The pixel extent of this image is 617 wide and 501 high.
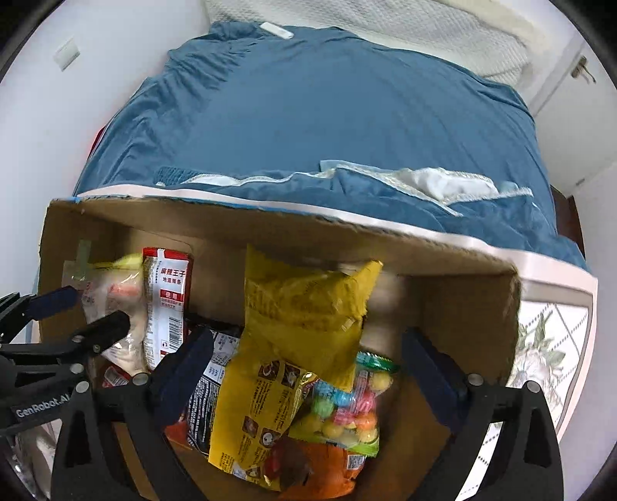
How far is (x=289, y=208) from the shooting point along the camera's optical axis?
0.271 ft

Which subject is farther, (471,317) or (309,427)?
(309,427)

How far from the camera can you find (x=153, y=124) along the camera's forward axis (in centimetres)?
52.0

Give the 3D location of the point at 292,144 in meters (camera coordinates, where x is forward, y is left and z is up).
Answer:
(0.515, 0.038, 0.261)

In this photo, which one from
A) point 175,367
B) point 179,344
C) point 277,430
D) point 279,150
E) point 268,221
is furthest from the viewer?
point 279,150

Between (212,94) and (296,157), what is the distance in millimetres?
385

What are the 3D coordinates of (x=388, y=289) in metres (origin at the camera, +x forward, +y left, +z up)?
(0.173, -0.061, -0.026)

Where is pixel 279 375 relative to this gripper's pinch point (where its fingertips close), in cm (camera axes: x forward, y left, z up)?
(1.7, 2.1, -4.5)

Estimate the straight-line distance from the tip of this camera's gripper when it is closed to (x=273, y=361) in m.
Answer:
0.05

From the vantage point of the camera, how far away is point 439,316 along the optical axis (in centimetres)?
14.1

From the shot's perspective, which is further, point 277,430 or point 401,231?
point 277,430

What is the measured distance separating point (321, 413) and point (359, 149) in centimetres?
52.0

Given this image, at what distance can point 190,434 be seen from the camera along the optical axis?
15.9 cm

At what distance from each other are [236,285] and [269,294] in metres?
0.07

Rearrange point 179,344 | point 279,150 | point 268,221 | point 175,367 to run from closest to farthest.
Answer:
1. point 175,367
2. point 268,221
3. point 179,344
4. point 279,150

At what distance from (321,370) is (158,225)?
0.16m

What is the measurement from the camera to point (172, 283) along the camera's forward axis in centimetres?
18.5

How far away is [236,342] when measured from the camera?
0.17 metres

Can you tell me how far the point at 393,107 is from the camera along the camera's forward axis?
1.751 feet

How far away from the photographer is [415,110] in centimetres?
52.9

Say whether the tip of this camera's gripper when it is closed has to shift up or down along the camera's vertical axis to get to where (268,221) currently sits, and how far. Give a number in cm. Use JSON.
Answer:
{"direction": "up", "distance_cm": 5.1}

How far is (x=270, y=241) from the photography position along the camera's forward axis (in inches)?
5.45

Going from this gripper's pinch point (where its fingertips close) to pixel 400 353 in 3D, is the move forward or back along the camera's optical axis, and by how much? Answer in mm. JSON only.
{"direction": "forward", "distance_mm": 39}

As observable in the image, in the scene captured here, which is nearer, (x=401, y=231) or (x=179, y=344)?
(x=401, y=231)

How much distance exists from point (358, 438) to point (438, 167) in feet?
1.85

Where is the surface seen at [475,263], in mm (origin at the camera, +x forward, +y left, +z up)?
(82, -70, -3)

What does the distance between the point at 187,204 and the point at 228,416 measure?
0.16 meters
